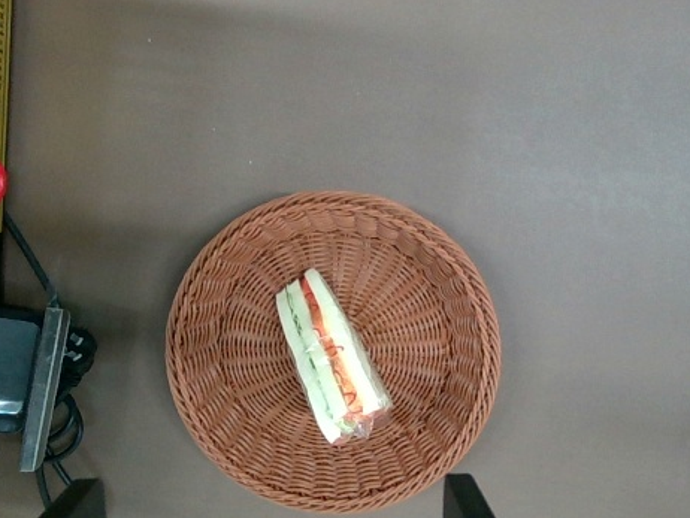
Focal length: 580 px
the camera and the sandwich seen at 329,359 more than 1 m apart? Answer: No.
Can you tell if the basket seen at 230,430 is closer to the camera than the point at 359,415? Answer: No.
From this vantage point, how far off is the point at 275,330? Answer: 54.0 cm.
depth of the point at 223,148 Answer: 53.6 cm.
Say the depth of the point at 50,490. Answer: 58.7 cm.
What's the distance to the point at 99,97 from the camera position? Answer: 53.5 cm.
